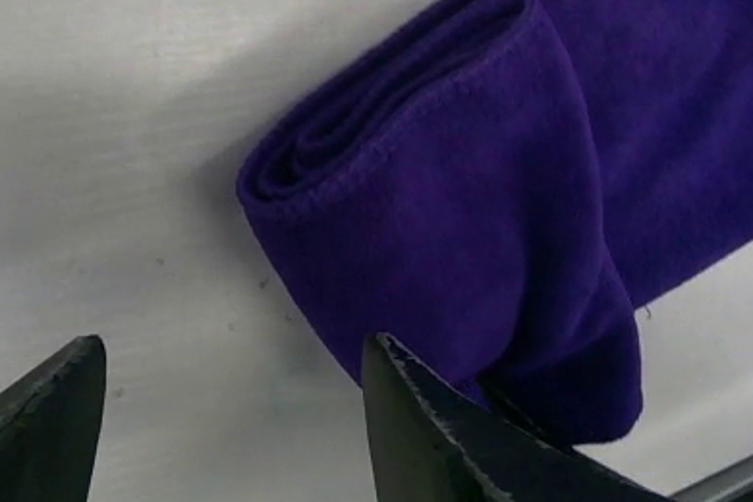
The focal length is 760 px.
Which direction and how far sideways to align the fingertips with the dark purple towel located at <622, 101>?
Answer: right by 4.5 inches
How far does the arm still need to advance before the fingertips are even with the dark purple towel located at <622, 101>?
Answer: 3.8 inches
